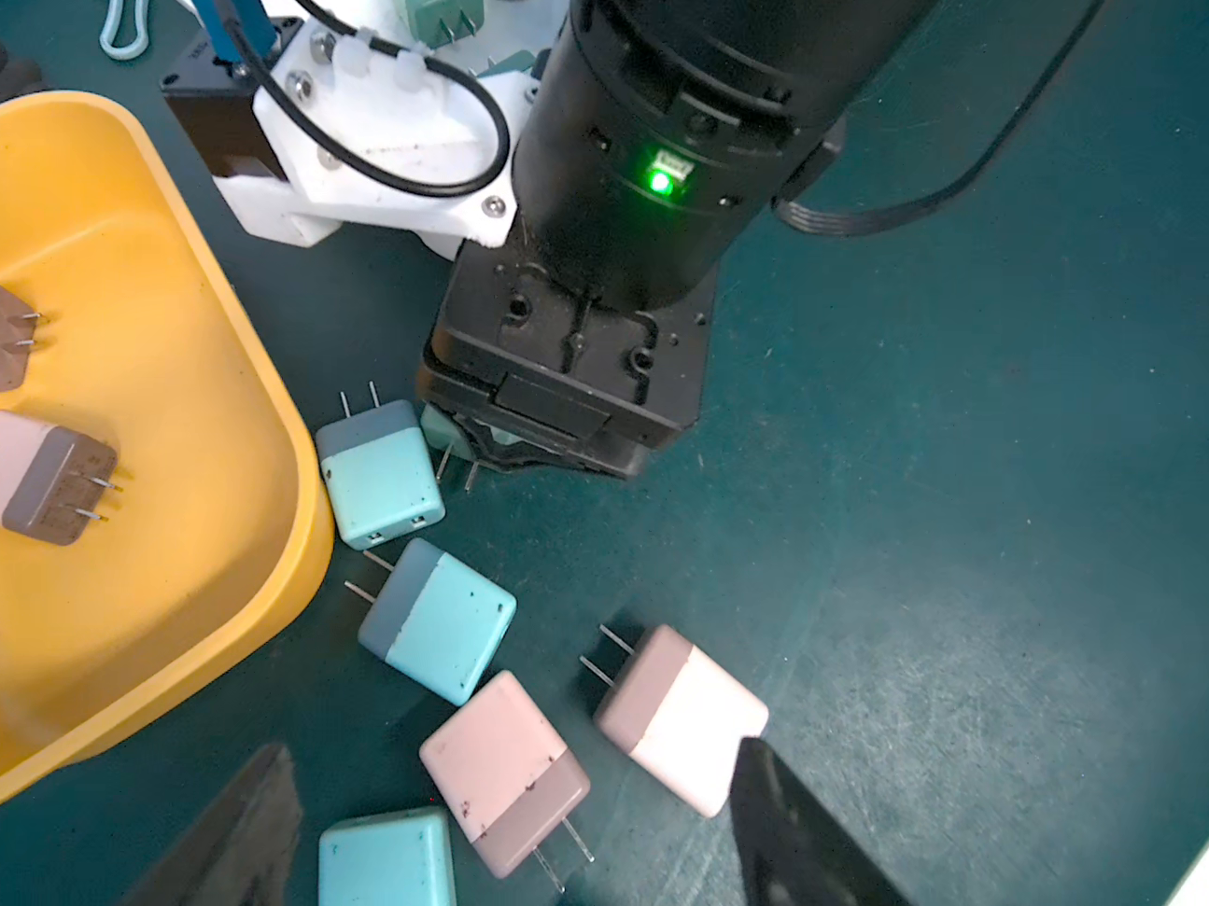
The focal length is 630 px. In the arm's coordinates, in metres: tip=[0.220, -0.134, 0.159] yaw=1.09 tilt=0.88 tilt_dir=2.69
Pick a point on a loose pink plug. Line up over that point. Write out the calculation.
Loose pink plug: pixel (507, 764)
Going straight down, the gripper lands at: (526, 708)
Error right in the picture: about -0.006 m
Error up in the picture: about -0.016 m
Picture right, in the arm's axes = (cos(yaw), sin(yaw)) = (cos(1.09), sin(1.09)) = (0.462, 0.887)
Picture up, in the arm's axes = (-sin(yaw), cos(yaw)) = (-0.887, 0.462)
Move = error right * picture right + error up * picture up = -0.006 * (0.462, 0.887) + (-0.016) * (-0.887, 0.462) = (0.011, -0.013) m
Goal = tip + move = (0.220, -0.134) + (0.011, -0.013) = (0.231, -0.147) m
Length of the move = sqrt(0.011^2 + (-0.013)^2) = 0.017 m
Lined up before the move (within 0.02 m)? 0.017 < 0.02, so yes
